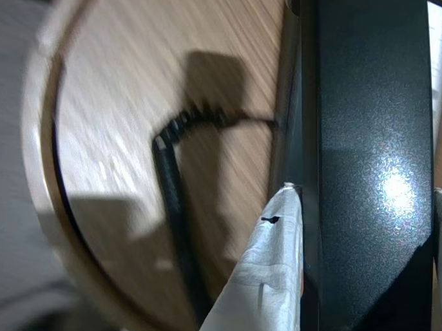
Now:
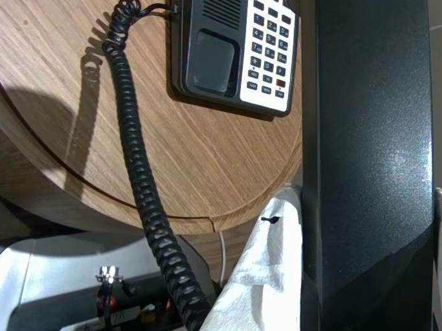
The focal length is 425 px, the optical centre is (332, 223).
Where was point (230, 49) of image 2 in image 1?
hidden
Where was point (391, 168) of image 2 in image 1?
moved
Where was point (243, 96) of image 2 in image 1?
hidden
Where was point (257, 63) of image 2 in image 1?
hidden
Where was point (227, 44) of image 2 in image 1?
hidden
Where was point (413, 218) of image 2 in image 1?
moved
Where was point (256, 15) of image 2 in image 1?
hidden
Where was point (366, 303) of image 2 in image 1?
moved
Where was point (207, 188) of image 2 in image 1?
hidden
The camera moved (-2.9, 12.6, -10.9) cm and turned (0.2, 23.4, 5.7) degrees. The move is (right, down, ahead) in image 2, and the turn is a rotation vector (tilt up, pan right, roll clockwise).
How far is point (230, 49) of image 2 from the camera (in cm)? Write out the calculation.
Same point in image 1: hidden, so can't triangulate
Estimated depth ≈ 43.3 cm
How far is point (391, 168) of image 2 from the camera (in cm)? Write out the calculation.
Same point in image 1: it moved, so can't triangulate
Estimated depth ≈ 10.0 cm
